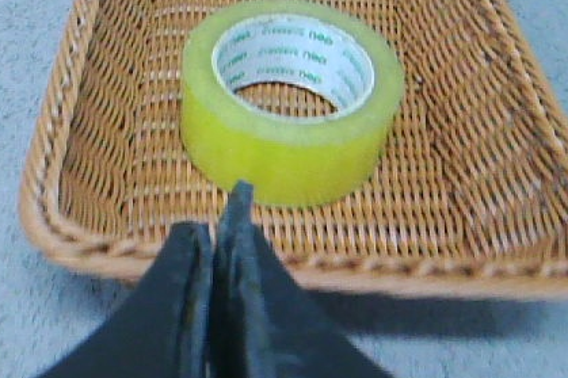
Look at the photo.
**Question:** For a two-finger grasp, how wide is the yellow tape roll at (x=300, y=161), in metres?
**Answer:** 0.103 m

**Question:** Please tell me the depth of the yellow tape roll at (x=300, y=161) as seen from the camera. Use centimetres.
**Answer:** 30.1 cm

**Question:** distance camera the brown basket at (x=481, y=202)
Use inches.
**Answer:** 13.0 in

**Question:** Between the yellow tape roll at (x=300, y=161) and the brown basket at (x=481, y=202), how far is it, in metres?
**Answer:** 0.100 m

